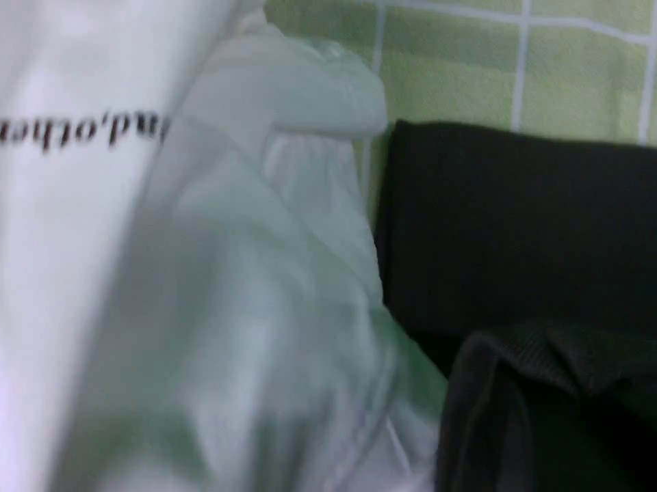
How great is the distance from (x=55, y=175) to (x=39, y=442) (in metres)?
0.035

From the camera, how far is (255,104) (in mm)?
139

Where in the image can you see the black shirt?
[553, 225]

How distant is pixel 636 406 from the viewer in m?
0.096

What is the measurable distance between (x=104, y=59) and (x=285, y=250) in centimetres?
4.5

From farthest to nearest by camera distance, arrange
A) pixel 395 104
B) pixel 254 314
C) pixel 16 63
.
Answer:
pixel 395 104, pixel 254 314, pixel 16 63

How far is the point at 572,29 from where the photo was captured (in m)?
0.199

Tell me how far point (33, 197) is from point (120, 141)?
0.045 ft

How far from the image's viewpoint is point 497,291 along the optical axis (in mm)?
198

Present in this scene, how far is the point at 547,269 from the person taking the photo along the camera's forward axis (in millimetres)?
200

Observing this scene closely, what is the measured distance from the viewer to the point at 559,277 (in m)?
0.200

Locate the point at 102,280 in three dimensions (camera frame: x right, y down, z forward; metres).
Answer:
(-0.030, 0.005, 0.083)

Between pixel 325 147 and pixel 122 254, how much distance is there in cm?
8.8

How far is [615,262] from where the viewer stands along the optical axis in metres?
0.203

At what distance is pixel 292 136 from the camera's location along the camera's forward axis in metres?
0.153

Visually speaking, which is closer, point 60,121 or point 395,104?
point 60,121

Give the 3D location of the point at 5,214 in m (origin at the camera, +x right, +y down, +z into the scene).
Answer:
(-0.042, -0.004, 0.080)

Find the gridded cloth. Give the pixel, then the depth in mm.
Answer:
[450,76], 193 mm

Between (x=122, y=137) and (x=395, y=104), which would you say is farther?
(x=395, y=104)
